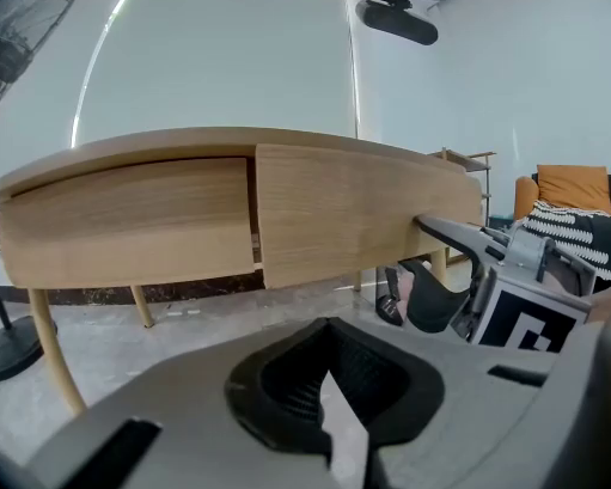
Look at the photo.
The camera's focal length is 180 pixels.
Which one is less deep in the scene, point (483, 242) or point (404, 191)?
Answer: point (483, 242)
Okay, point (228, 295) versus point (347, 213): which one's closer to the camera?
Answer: point (347, 213)
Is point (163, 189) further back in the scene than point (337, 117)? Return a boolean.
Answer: false
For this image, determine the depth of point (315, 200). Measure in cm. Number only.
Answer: 14.5
